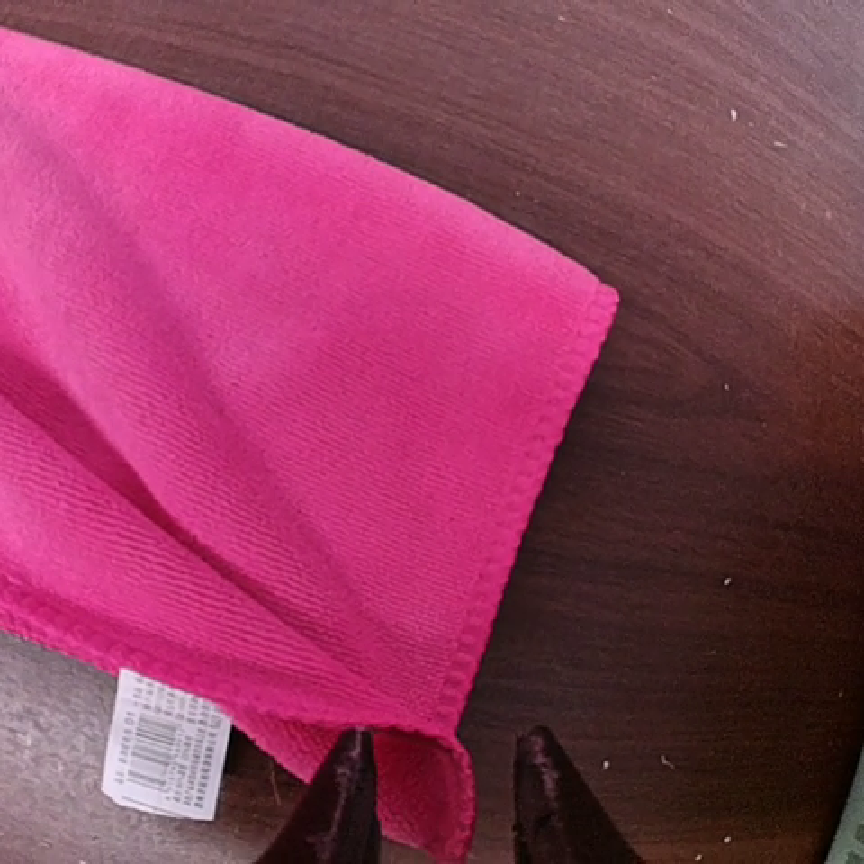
Which half of the frame is the better place to drop a tool that must not touch the part of the pink towel at x=215, y=395, left or right? -> Right.
Would the pink towel at x=215, y=395 mostly fit inside a crop of the image's right half? -> No.
